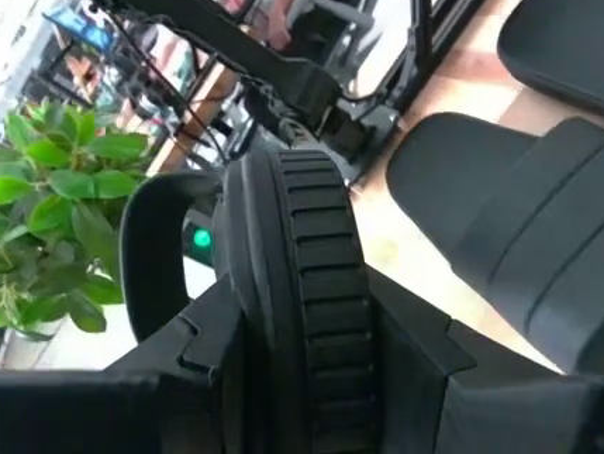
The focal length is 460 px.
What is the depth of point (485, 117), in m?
0.522
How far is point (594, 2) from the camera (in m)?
0.254
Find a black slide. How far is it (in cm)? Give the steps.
Pixel: (565, 216)
Opposite edges: (550, 130), (550, 358)
Span in the image = 358 - 130 = 228 px
True span ≈ 9.9 cm
Depth = focal length · true span / span in the image = 460 · 9.9 / 228 = 20.0 cm
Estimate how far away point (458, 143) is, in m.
0.285
